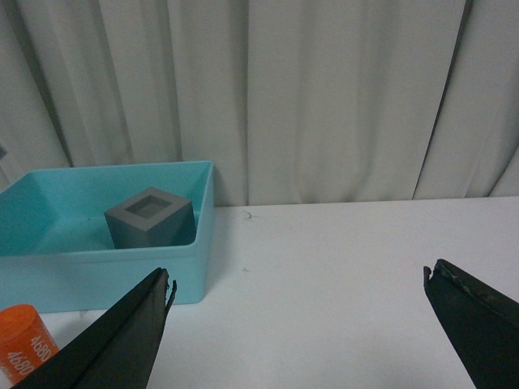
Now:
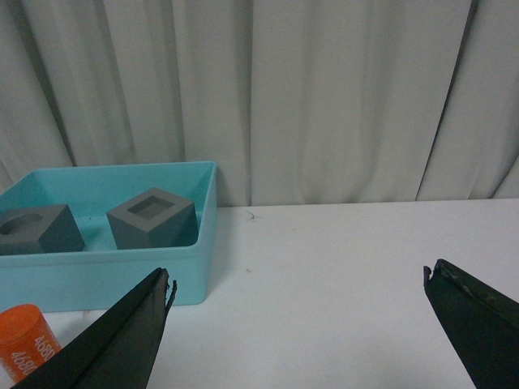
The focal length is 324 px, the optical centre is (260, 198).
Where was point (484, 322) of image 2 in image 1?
on the gripper
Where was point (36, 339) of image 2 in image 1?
[33, 340]
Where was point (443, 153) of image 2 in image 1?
[439, 151]
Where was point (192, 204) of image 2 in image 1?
[190, 203]
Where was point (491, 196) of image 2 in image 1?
[488, 194]
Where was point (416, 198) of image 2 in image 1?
[413, 197]
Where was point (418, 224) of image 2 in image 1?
[415, 222]
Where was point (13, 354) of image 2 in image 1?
[9, 354]
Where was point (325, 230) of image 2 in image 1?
[323, 229]
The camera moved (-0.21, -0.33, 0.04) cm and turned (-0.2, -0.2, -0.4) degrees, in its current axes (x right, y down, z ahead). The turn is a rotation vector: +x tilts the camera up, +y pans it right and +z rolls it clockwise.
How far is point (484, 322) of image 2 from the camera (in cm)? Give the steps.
Match in image 1: it moves with the camera, so can't triangulate
Estimated depth ≈ 7.8 cm
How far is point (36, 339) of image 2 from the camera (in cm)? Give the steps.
Match in image 1: (33, 340)
Lens distortion: small
Without the rotation = (33, 340) rotated by (0.2, 0.2, 0.4) degrees = (34, 337)
Disparity in x = 34 - 36 = -2 px, too small to triangulate
Estimated depth ≈ 31.0 cm
